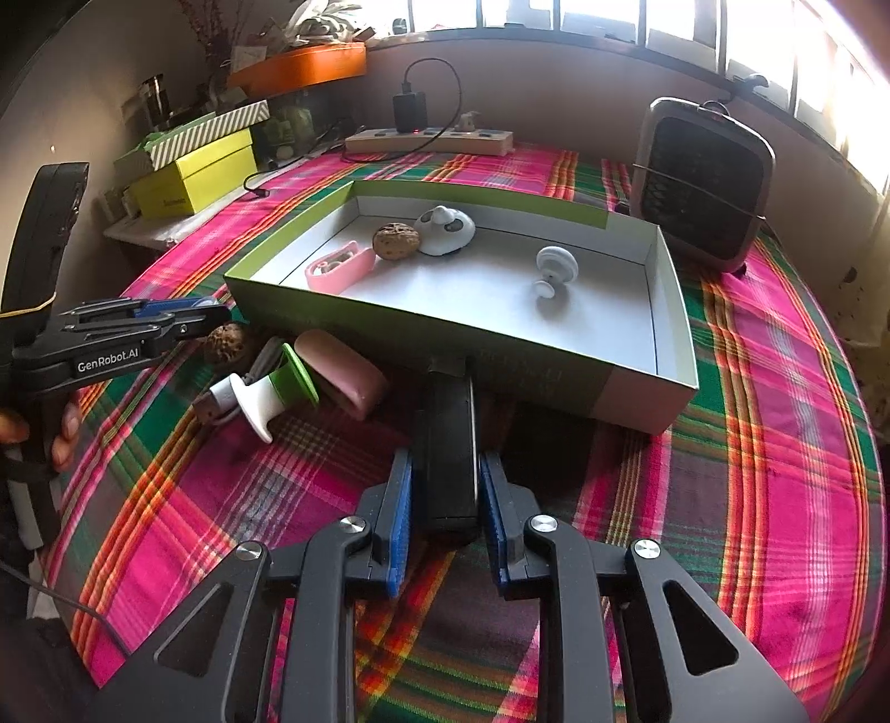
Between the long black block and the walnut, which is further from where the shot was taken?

The walnut

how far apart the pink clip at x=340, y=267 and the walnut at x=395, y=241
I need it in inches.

About 1.5 in

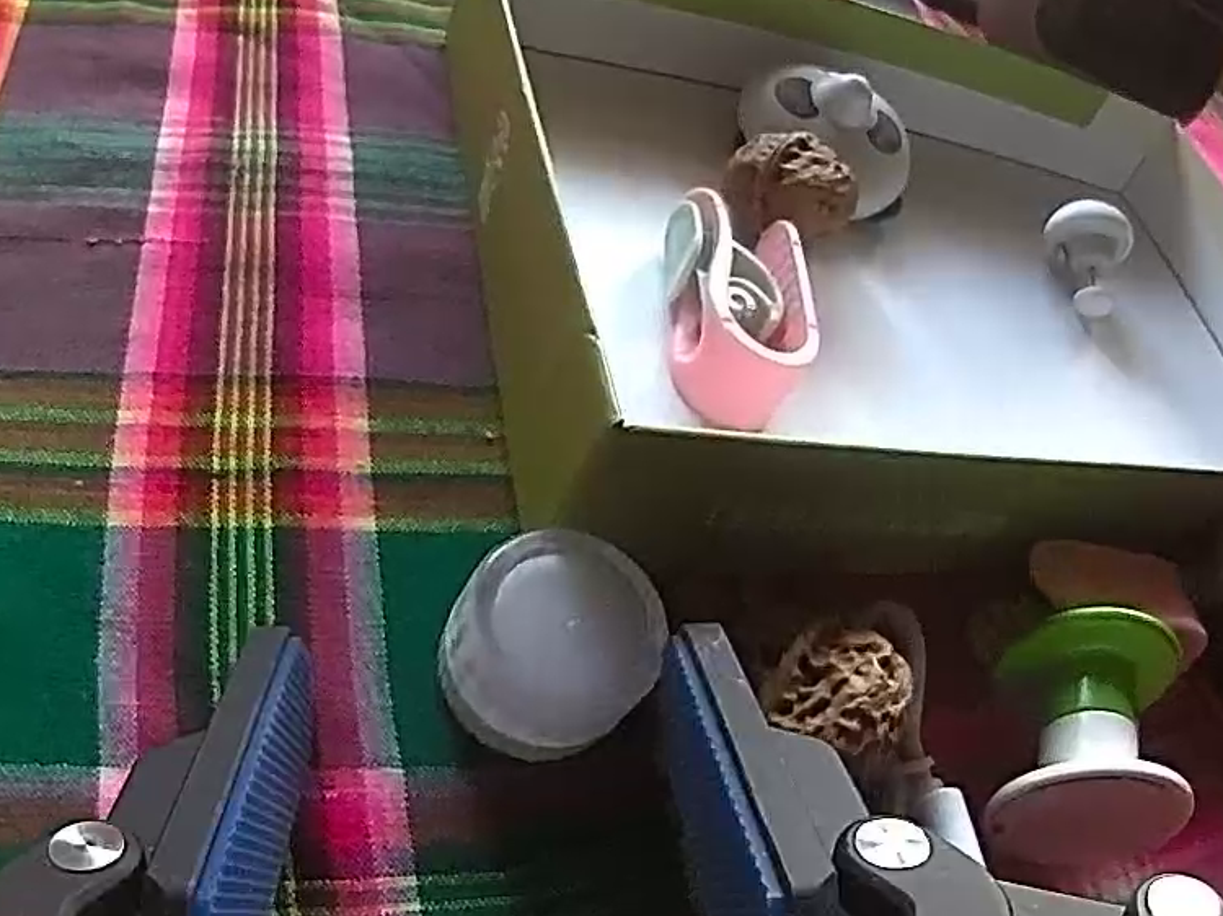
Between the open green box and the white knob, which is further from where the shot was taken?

The white knob

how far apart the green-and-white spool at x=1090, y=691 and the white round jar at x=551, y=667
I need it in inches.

About 3.4 in

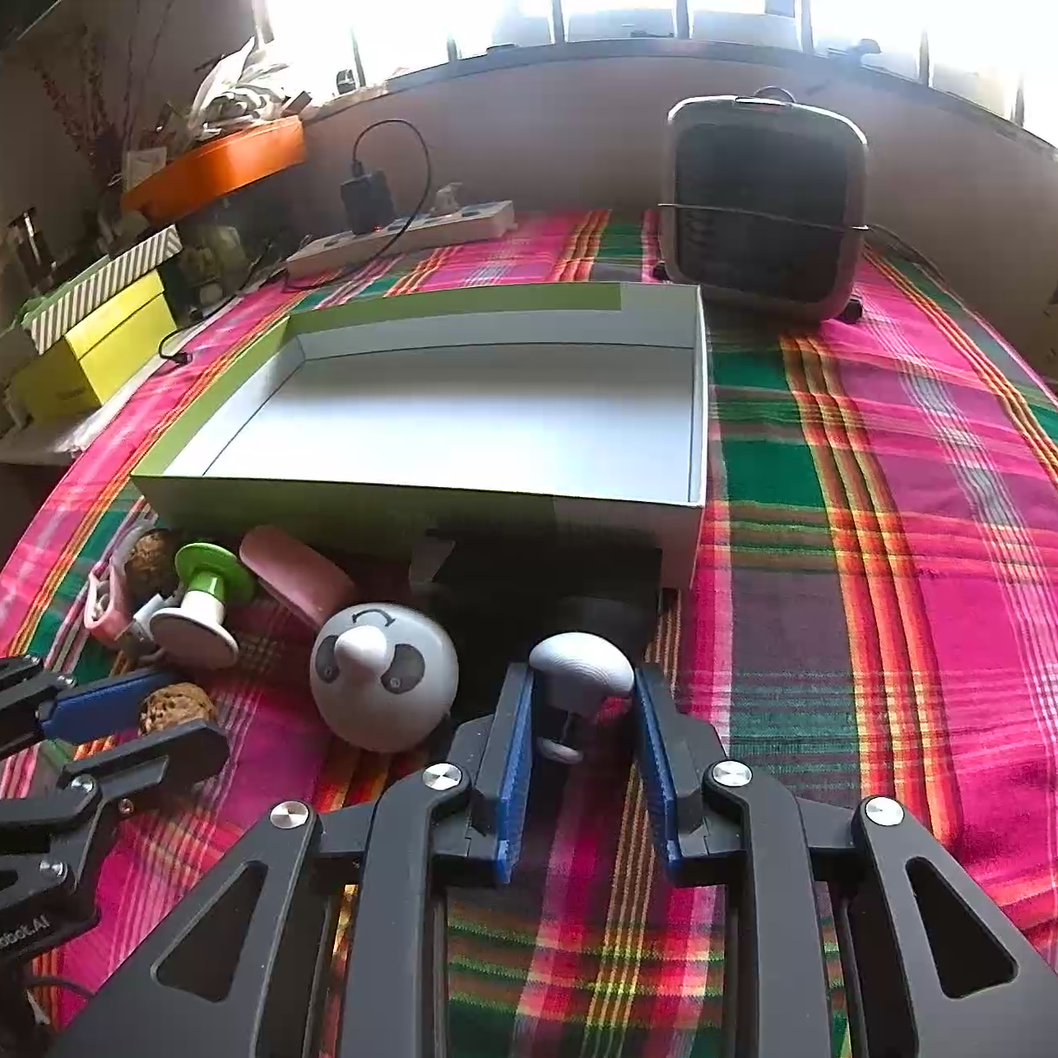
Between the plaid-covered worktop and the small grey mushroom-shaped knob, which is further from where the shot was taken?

The plaid-covered worktop

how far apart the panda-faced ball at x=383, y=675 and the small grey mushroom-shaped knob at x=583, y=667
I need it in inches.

About 1.9 in

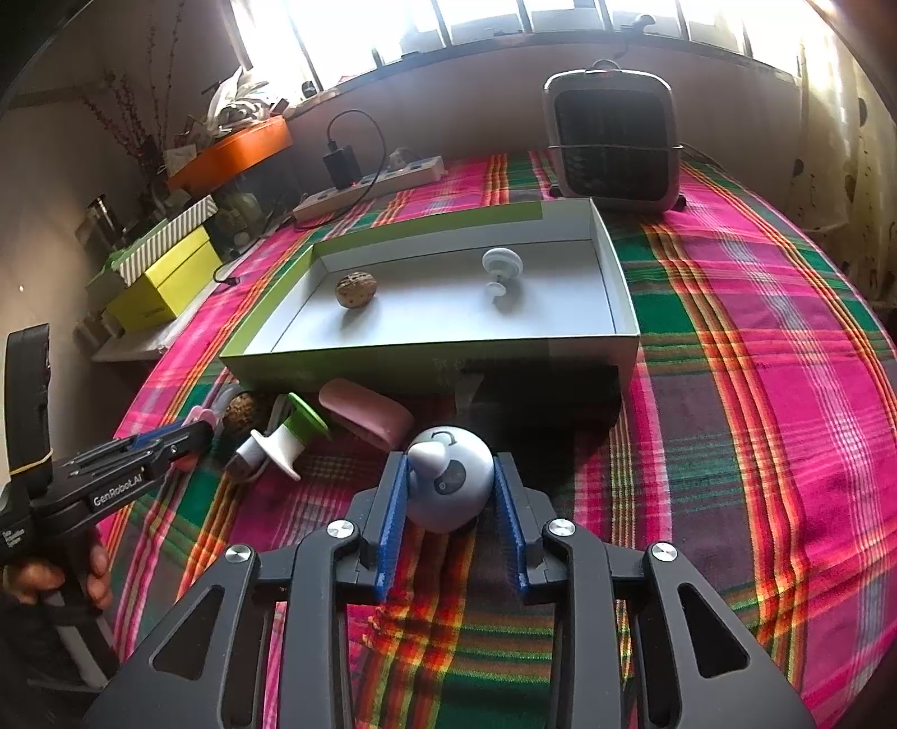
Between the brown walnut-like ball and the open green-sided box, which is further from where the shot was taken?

The brown walnut-like ball

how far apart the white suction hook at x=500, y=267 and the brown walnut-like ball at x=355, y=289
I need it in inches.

About 4.0 in

